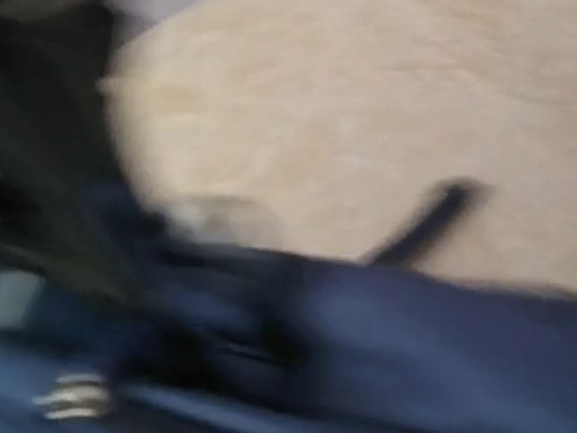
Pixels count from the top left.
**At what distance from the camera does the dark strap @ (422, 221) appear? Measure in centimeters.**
Depth: 50.6 cm.

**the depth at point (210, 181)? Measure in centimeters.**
Looks like 59.1 cm.

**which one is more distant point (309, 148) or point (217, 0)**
Point (217, 0) is deeper.

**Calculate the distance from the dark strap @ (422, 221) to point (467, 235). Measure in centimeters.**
About 2.9 cm.

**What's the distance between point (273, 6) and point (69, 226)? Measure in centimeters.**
It's about 47.3 cm.

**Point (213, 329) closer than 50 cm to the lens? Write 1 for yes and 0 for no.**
1

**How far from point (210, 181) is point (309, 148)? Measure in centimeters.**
About 6.9 cm, straight-line.

